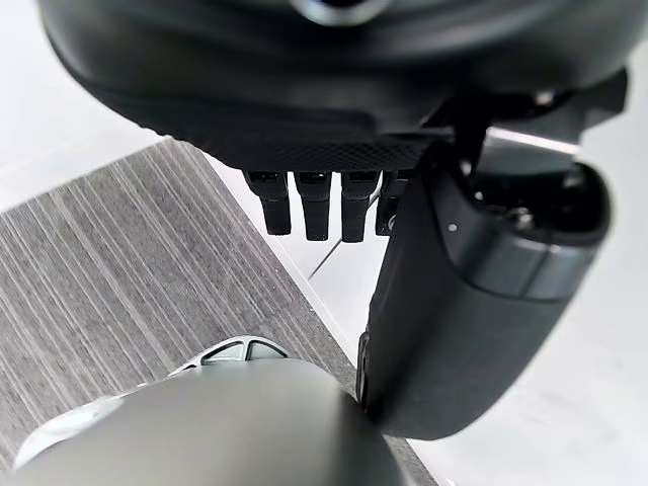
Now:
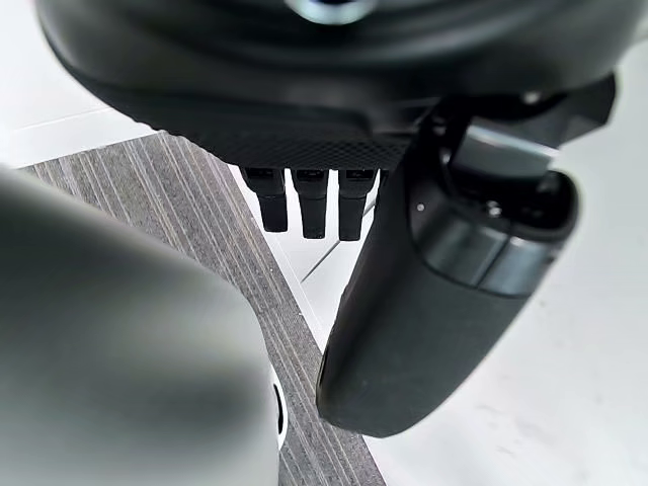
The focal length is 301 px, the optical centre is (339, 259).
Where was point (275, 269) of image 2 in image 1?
[281, 270]
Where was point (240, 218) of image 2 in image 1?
[237, 223]
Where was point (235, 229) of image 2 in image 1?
[234, 235]
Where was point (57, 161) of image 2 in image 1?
[47, 194]
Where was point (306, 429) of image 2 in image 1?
hidden
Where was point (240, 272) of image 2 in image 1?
[247, 278]
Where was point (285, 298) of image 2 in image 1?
[294, 296]
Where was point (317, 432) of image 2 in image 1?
hidden
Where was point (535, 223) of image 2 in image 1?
on the gripper
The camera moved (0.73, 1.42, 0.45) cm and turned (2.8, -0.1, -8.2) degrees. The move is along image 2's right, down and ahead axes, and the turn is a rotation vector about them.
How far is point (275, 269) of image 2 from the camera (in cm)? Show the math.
In image 1: (281, 270)
Lens distortion: small
With the camera's turn undone = (281, 270) rotated by (-2.8, 0.1, 8.2) degrees = (279, 276)
Parallax in y = 276 − 269 = 7 px, too small to triangulate
Depth by eye ≈ 64.7 cm
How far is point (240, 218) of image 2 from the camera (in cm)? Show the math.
In image 1: (237, 223)
Lens distortion: small
With the camera's turn undone = (237, 223) rotated by (-2.8, 0.1, 8.2) degrees = (243, 224)
Parallax in y = 224 − 218 = 6 px, too small to triangulate
Depth by eye ≈ 65.2 cm
